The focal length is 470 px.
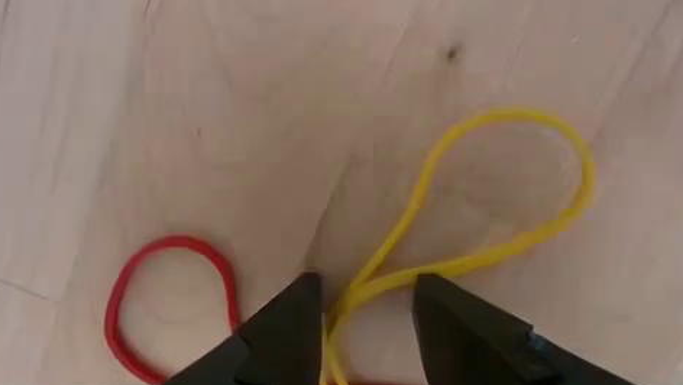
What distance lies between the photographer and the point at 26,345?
0.098 metres

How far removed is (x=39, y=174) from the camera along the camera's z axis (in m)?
0.091

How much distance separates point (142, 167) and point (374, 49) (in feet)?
0.163

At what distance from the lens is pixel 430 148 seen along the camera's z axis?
0.092m

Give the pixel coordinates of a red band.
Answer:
[159,294]

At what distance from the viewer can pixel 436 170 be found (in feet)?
0.304

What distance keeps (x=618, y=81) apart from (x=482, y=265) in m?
0.043

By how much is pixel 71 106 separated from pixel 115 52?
0.044 feet

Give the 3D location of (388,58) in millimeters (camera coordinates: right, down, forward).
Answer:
(9, -25, 88)

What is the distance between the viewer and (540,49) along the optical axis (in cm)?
8.8

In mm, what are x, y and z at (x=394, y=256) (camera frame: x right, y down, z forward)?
(11, 13, 96)

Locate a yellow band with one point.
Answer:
[501,201]

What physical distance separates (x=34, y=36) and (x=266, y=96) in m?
0.044

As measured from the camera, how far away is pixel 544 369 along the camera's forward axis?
6.2 cm

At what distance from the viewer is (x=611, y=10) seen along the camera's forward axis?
0.287 ft

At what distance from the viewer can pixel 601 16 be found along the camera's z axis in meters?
0.088
